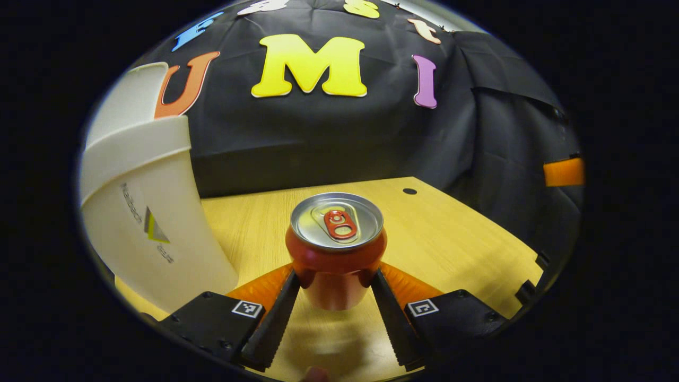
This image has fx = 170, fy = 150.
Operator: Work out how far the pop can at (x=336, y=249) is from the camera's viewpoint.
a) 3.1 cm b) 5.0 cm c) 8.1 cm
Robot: c
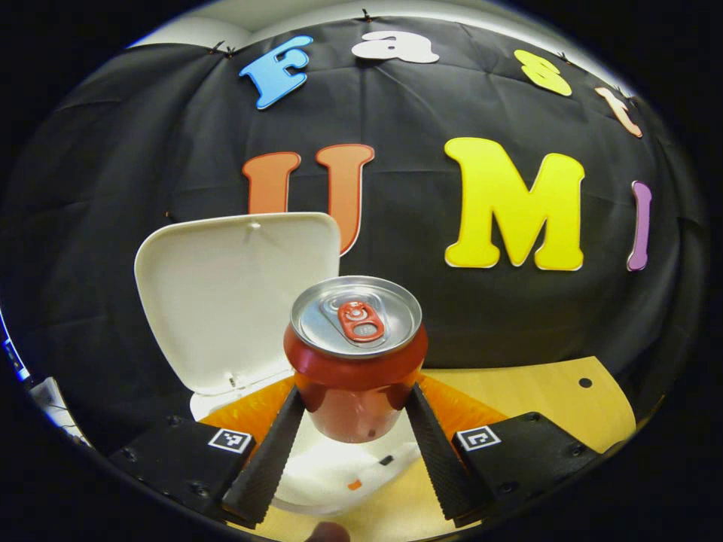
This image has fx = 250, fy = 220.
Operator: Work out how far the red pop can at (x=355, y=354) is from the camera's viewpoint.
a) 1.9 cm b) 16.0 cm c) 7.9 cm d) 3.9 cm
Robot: c
